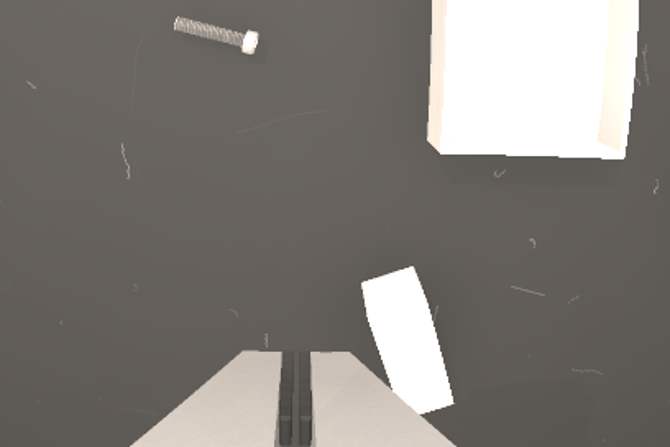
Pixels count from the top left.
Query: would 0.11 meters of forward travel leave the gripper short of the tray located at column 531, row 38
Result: yes
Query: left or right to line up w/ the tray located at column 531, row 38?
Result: right
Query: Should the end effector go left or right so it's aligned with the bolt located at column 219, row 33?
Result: left
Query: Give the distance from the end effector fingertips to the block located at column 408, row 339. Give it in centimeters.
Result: about 13.9 centimeters
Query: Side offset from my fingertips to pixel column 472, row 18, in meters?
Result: 0.072 meters to the right
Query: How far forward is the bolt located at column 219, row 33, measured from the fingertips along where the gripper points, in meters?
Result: about 0.134 meters
